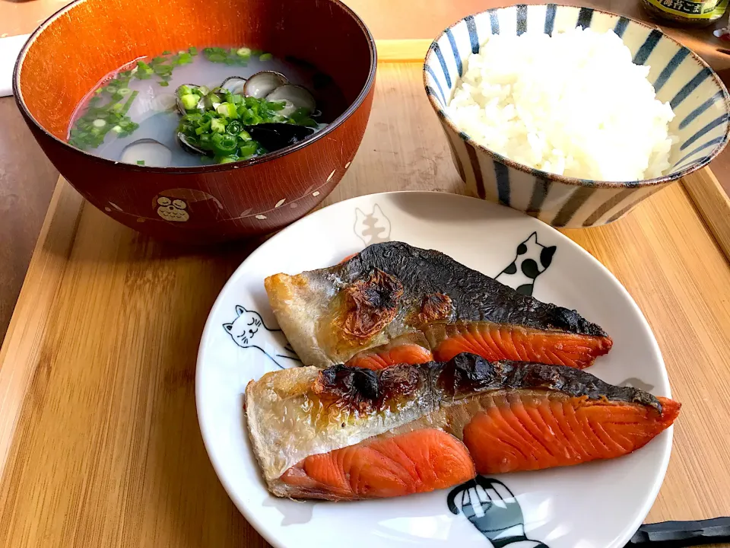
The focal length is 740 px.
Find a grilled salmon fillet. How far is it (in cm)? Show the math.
Pixel: (437, 423)
Edges: (249, 432), (677, 411)
Span in pixels = √((677 - 249)² + (432 - 411)²) = 429 px
Actual span ≈ 15.0 cm
Distance from the camera = focal length · actual span / span in pixels = 740 · 15.0 / 429 = 25.9 cm
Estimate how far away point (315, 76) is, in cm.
35.6
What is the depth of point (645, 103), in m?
0.335
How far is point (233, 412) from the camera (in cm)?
26.7
